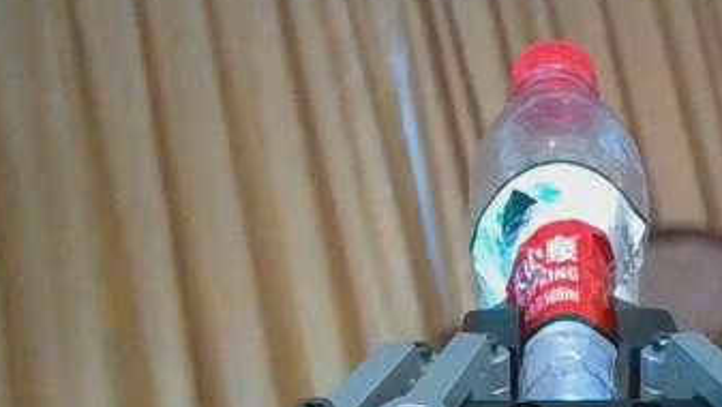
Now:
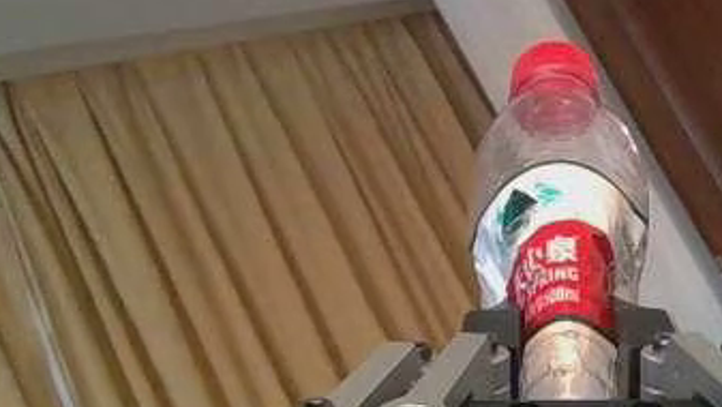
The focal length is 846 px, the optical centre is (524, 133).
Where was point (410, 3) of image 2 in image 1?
out of view
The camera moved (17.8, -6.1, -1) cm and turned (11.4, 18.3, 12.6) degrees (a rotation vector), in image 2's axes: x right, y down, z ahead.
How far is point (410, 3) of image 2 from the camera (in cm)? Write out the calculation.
Match in image 1: out of view, so can't triangulate
Estimated depth ≈ 323.6 cm
